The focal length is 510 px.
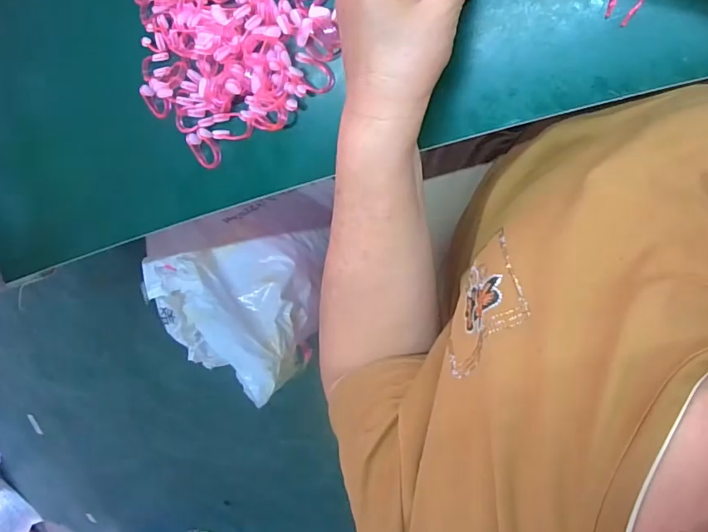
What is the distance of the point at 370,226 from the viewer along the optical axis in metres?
0.33

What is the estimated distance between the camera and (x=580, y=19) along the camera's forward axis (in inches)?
11.28

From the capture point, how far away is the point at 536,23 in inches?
11.73

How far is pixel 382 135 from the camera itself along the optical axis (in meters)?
0.30

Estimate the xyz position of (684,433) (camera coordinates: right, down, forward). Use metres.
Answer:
(0.117, 0.068, 0.154)

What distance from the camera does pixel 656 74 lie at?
0.28m

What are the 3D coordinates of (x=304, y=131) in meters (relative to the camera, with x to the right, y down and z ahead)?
(-0.041, -0.102, 0.386)

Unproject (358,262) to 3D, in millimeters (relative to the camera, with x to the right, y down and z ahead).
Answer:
(3, -2, 345)

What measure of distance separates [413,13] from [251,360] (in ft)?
2.20

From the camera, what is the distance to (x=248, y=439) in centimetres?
172.0

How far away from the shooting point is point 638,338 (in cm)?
18.5

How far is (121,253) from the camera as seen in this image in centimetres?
160.2

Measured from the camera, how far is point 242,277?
35.40 inches

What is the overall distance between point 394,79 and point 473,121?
8.5 cm
